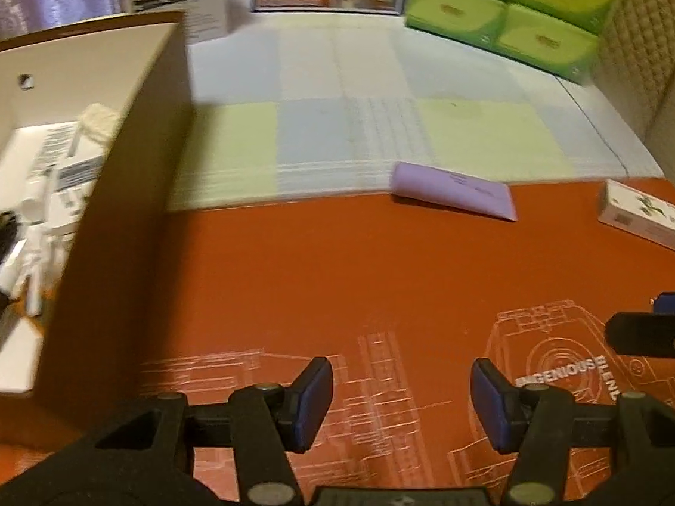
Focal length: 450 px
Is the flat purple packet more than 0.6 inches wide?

Yes

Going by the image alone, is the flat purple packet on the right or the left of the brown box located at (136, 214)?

Right

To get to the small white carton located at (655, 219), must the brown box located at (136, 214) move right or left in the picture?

Right

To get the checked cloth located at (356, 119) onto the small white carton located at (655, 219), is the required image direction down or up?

Down

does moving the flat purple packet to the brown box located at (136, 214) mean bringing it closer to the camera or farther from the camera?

Closer

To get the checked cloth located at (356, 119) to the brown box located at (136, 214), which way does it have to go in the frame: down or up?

Down

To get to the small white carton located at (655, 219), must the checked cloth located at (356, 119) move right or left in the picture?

Right

